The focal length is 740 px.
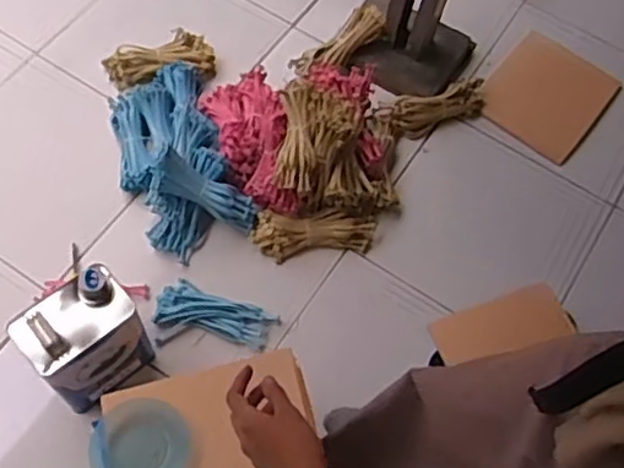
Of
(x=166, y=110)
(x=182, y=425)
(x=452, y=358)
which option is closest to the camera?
(x=182, y=425)

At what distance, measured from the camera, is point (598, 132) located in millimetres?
1502

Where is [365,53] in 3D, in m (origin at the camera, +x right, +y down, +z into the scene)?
(0.108, -0.362, 1.479)

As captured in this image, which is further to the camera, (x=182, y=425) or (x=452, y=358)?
(x=452, y=358)

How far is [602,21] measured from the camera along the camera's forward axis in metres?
1.595

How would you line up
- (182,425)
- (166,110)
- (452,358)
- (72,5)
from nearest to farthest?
(182,425) < (452,358) < (166,110) < (72,5)

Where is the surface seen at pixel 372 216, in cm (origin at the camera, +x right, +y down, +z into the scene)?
(11.1, -3.3, 136.9)

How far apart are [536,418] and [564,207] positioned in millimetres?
838

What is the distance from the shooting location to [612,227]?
140.9 centimetres

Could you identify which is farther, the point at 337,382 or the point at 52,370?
the point at 337,382

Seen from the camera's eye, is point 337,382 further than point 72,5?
No

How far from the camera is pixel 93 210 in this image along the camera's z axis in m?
1.368

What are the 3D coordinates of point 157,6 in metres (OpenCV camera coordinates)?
(-0.328, -0.482, 1.565)

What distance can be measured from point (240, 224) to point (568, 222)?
62.6cm

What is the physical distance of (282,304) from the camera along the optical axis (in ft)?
4.271

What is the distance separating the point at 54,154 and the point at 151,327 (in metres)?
0.412

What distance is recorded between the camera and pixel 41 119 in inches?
57.11

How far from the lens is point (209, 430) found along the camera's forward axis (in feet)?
3.236

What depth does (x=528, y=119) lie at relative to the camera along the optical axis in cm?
149.4

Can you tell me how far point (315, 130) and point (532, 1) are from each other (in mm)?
655

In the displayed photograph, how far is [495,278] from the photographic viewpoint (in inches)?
53.68

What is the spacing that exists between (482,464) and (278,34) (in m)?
1.119

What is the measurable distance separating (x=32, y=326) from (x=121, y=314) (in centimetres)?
12.3
